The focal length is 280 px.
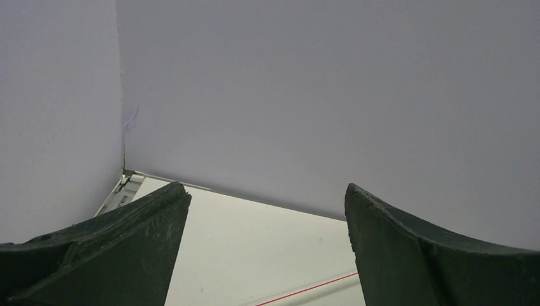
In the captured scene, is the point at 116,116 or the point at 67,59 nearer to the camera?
the point at 67,59

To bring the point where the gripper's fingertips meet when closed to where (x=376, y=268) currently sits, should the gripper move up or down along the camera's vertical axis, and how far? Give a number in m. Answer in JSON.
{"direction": "down", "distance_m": 0.024}

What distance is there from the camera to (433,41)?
0.470m

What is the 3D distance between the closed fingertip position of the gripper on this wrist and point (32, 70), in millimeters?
344

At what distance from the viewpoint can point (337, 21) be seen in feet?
1.504

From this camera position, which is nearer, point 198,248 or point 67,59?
point 67,59

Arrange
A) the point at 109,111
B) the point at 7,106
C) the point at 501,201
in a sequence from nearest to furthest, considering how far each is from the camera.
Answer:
1. the point at 7,106
2. the point at 109,111
3. the point at 501,201

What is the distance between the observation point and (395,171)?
0.646 metres

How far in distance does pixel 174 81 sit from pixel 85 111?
0.163 metres

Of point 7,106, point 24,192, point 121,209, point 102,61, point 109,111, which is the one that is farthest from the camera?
point 109,111

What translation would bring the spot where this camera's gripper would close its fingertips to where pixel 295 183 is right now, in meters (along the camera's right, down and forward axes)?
(0.059, 0.052, 0.535)

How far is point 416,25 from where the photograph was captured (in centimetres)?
45.6

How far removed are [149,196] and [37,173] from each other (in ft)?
1.224

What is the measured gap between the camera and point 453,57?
48.5cm

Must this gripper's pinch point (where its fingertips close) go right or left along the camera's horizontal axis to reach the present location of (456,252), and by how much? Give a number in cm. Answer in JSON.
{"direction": "right", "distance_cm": 4.3}

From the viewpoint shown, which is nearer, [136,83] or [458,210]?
[136,83]

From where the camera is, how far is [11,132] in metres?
0.312

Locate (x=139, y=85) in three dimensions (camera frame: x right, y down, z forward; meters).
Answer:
(-0.268, -0.141, 0.547)

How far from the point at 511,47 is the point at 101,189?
827 mm

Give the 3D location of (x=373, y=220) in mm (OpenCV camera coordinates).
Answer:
(37, 24, 103)

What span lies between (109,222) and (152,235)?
21 millimetres

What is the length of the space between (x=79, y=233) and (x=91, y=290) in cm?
1.7

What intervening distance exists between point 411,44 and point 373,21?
0.081 meters

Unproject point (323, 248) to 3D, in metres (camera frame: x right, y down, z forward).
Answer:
(0.116, 0.217, 0.646)

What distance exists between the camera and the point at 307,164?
2.117 feet

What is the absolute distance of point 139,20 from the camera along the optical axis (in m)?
0.475

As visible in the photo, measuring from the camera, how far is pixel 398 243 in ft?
0.269
